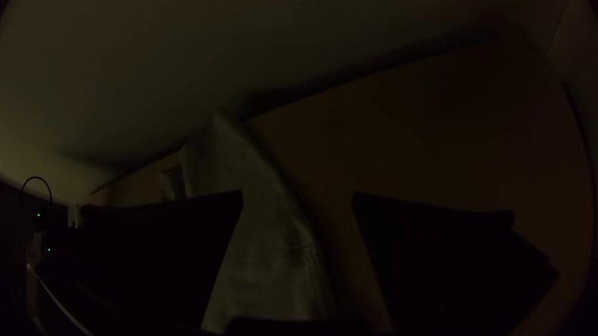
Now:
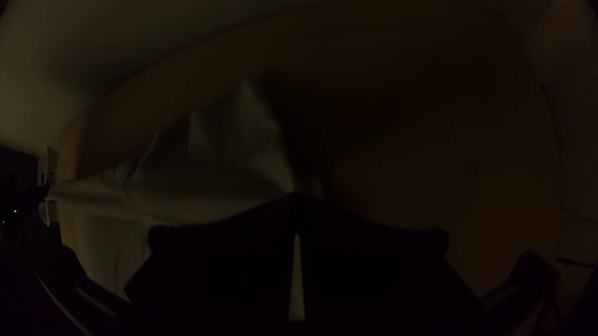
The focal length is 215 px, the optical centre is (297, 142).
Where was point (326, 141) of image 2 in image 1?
[345, 267]
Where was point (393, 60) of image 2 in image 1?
[423, 158]
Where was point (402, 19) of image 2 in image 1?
[431, 91]
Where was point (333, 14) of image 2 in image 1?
[347, 97]
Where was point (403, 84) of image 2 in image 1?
[434, 191]
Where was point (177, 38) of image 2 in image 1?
[182, 128]
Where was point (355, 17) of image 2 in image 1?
[374, 99]
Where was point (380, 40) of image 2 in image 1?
[406, 132]
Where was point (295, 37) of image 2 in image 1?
[305, 137]
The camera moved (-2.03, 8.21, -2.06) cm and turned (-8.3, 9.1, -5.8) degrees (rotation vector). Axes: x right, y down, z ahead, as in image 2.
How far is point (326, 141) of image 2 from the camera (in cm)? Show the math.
In image 1: (345, 267)
Lens distortion: too large to triangulate
Depth by eye ≈ 18.8 cm
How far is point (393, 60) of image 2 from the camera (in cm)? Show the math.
In image 1: (423, 158)
Lens distortion: too large to triangulate
Depth by eye ≈ 18.9 cm
